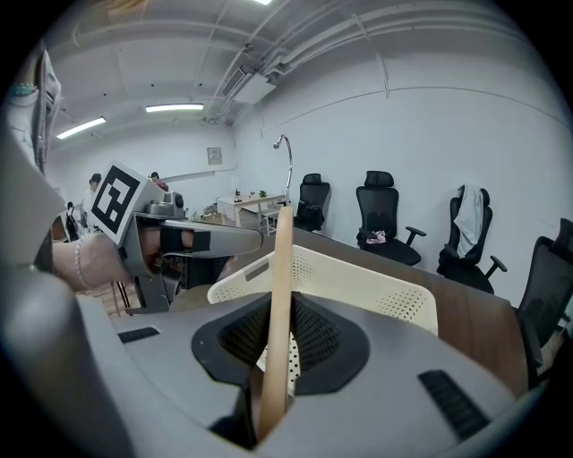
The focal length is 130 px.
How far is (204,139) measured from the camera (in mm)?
3340

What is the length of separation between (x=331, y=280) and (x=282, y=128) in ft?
9.421

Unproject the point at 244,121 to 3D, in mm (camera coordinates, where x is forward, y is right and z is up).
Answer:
(3219, -1217, 3049)

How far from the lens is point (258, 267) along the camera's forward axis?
1.030ft

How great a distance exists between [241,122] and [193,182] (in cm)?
232.2

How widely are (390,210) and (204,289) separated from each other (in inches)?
68.53

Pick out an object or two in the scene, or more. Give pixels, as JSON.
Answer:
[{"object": "thin metal hook", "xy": [288, 180]}]

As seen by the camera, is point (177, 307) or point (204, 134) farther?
point (204, 134)

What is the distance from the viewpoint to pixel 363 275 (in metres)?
0.258

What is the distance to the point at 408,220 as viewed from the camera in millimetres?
1234

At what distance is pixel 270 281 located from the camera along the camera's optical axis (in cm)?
34.7

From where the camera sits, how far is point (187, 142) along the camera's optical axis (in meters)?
3.055

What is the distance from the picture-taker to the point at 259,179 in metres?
3.323

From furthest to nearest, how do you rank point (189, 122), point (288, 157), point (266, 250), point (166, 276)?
point (189, 122), point (288, 157), point (266, 250), point (166, 276)

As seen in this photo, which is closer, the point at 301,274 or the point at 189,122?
the point at 301,274

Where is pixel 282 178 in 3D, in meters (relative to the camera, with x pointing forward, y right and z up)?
(2.678, -0.096, 0.994)

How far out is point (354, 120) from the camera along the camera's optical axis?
53.42 inches

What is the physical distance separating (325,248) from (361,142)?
1588 mm
